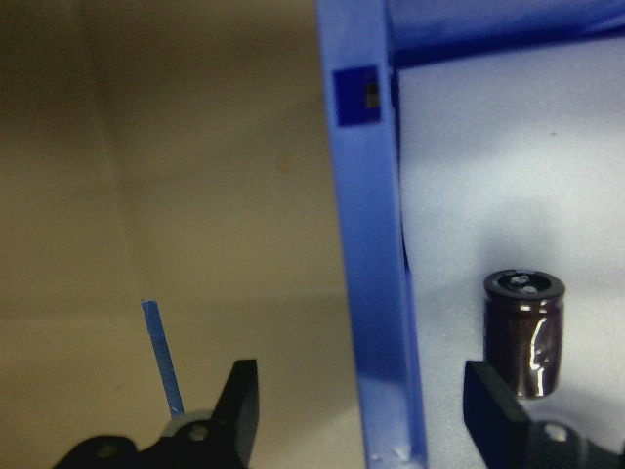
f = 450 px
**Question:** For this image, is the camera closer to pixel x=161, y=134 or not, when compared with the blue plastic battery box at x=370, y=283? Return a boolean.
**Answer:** false

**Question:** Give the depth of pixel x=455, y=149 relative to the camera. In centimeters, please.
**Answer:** 18.2 centimeters

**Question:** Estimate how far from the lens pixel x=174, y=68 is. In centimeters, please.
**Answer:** 21.9 centimeters

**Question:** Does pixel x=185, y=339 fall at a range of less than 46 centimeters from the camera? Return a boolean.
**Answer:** true

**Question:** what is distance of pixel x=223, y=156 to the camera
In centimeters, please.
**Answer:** 22.7 centimeters

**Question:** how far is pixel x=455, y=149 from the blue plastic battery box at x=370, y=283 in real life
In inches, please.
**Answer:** 4.4 inches

